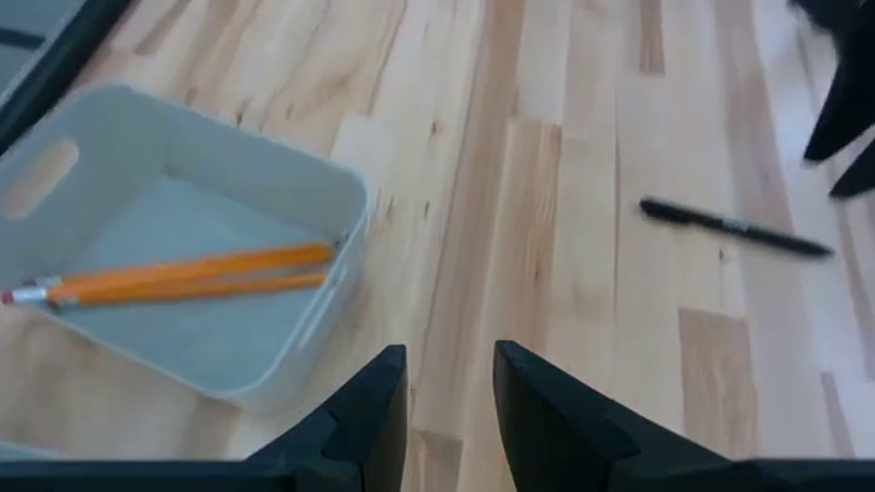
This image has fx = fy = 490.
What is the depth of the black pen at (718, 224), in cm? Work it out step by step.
Actual span ≈ 13.8 cm
Edges: (639, 204), (831, 254)
Span in pixels = √((831 − 639)² + (254 − 204)²) = 198 px
Depth = focal length × actual span ÷ span in pixels = 490 × 13.8 ÷ 198 = 34.2 cm
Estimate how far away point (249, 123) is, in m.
0.390
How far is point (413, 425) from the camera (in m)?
0.290
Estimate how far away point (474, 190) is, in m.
0.369
